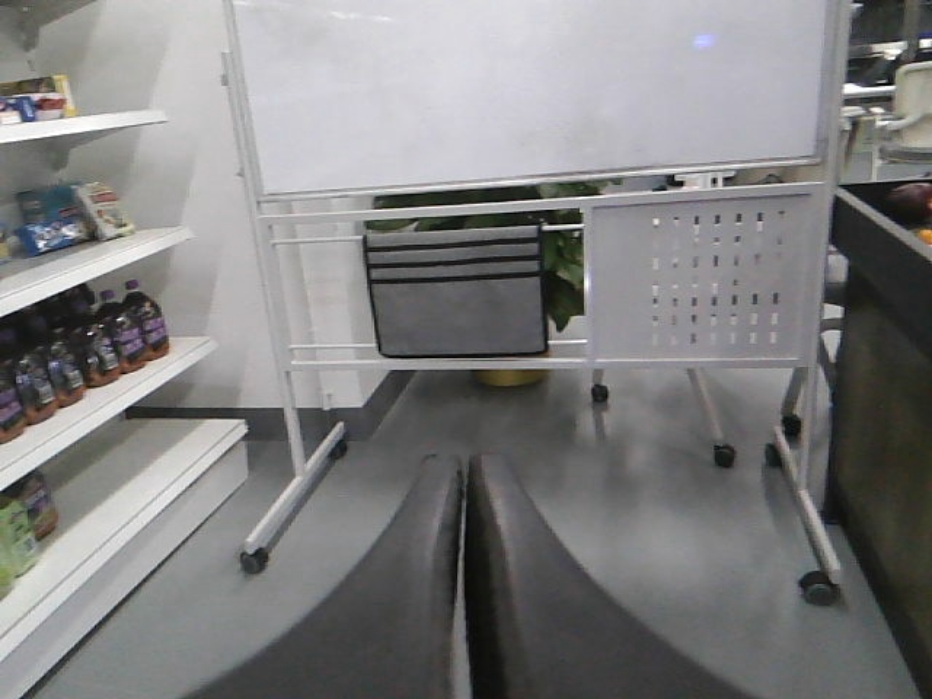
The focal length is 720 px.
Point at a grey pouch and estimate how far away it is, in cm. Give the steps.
Pixel: (452, 291)
Edge pixels: (371, 297), (541, 289)
Apparent size = √((541 - 371)² + (297 - 289)²) = 170 px
Real size ≈ 39.1 cm
Depth = focal length · real size / apparent size = 720 · 39.1 / 170 = 165.6 cm
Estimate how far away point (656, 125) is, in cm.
142.3
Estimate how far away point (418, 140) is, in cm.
152.4
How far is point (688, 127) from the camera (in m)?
1.414
